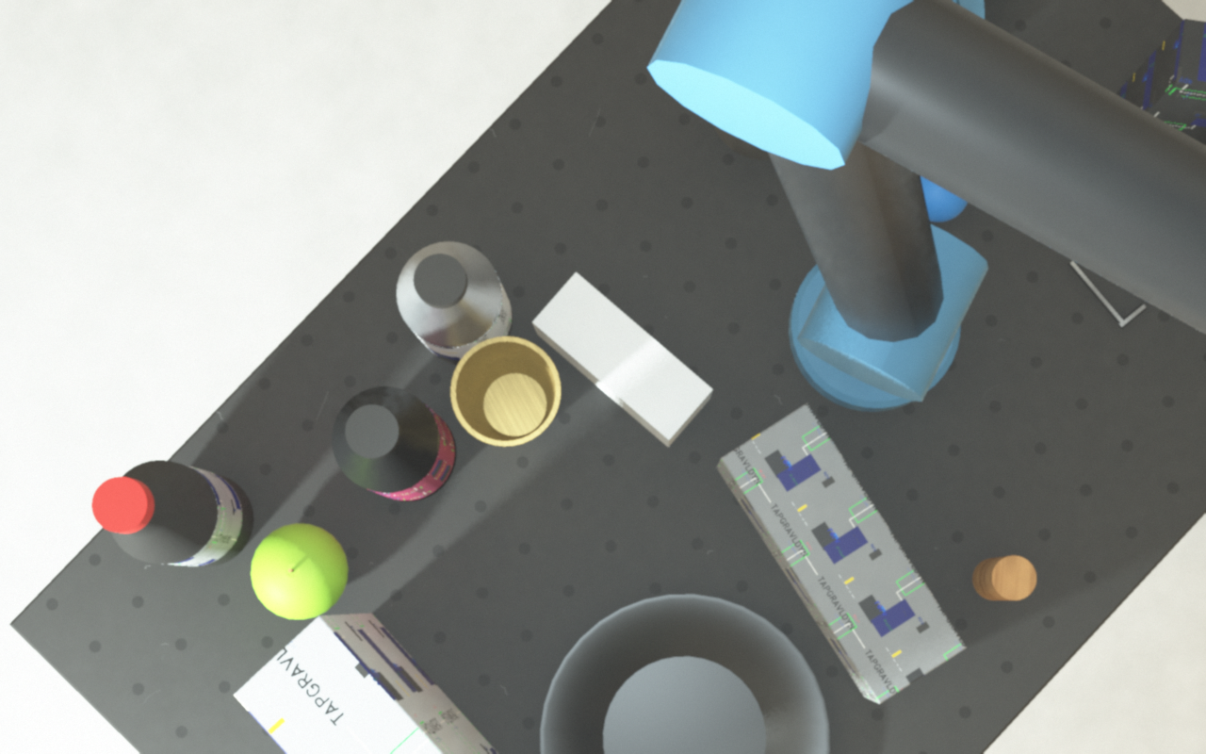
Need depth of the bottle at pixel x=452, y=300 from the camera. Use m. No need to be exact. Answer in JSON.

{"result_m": 1.2}

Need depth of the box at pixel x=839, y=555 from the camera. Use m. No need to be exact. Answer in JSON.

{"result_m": 1.3}

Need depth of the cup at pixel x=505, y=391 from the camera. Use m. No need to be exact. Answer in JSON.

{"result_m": 1.4}

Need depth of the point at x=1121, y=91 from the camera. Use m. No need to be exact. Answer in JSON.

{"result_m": 1.4}

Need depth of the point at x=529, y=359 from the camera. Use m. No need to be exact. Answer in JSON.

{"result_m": 1.3}

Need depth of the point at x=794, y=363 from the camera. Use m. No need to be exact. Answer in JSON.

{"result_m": 1.4}

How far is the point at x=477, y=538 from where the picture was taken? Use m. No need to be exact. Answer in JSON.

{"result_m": 1.4}

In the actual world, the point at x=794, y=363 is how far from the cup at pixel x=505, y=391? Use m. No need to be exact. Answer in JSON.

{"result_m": 0.2}

